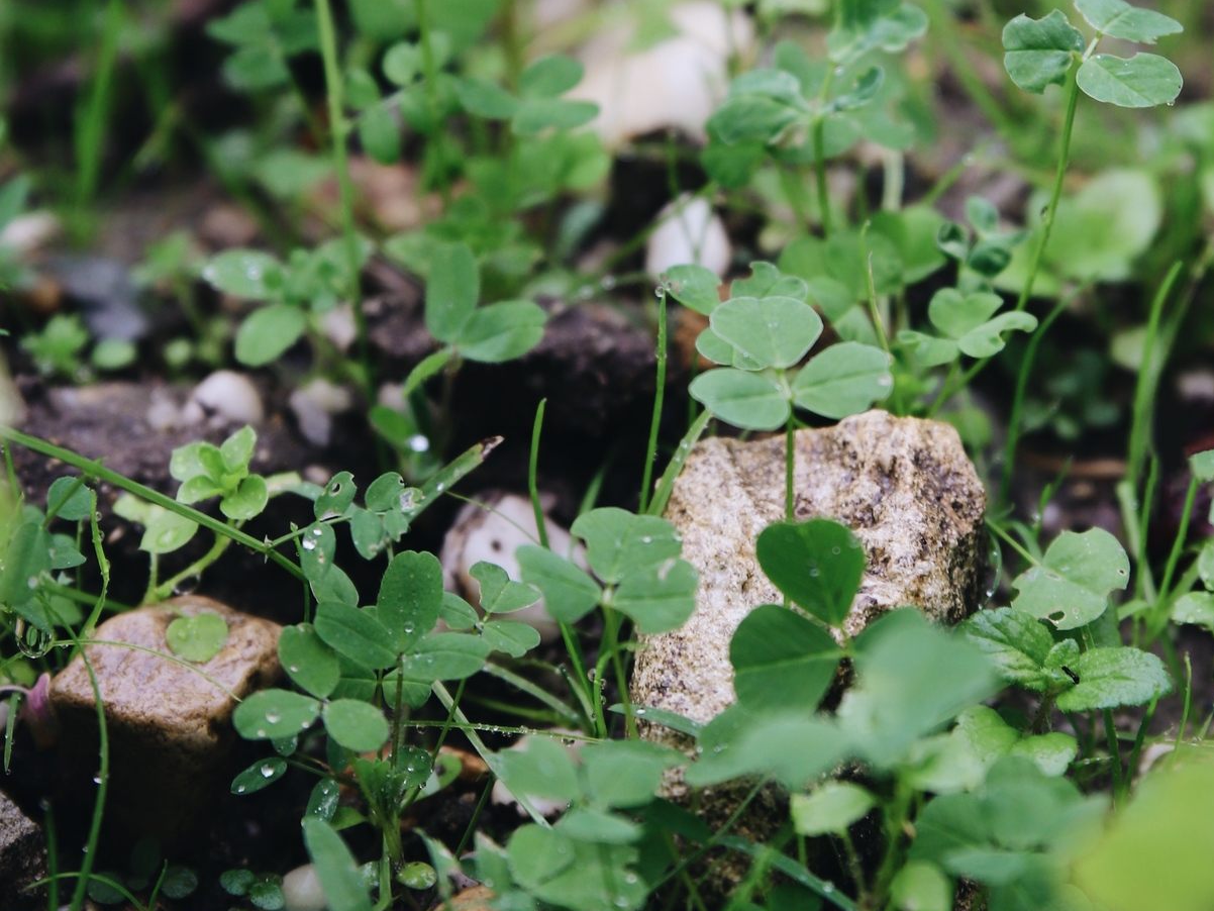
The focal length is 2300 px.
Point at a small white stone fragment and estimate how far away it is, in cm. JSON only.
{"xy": [503, 549], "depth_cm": 31.6}
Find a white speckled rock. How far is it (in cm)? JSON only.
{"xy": [832, 483], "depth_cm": 30.6}
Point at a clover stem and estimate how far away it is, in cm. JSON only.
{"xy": [335, 129], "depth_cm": 33.6}
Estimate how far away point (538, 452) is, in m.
0.333
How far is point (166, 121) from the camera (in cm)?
38.9
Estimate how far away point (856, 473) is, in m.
0.305
